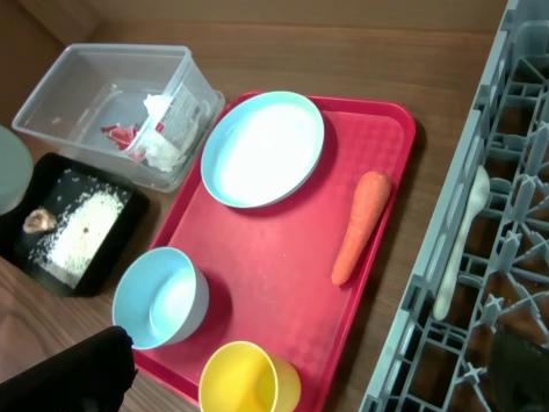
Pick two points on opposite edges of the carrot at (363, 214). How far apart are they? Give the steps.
Actual size ≈ 12.8 cm
Endpoints: (337, 285), (379, 173)
Size in pixels = √((379 − 337)² + (285 − 173)²) = 120 px
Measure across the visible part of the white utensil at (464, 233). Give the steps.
Actual size ≈ 14.9 cm
Endpoints: (436, 319), (486, 172)
Size in pixels = √((486 − 436)² + (319 − 172)²) = 155 px
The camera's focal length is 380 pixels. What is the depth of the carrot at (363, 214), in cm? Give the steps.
Depth = focal length × actual size / size in pixels = 380 × 12.8 / 120 = 40.5 cm
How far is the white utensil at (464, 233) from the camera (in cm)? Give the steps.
Depth = focal length × actual size / size in pixels = 380 × 14.9 / 155 = 36.5 cm
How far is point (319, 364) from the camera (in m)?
0.38
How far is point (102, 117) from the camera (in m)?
0.71
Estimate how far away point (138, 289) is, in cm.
46.0
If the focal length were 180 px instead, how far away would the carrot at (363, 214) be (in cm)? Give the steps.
Depth = focal length × actual size / size in pixels = 180 × 12.8 / 120 = 19.2 cm
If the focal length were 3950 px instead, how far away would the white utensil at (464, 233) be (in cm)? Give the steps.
Depth = focal length × actual size / size in pixels = 3950 × 14.9 / 155 = 379.7 cm
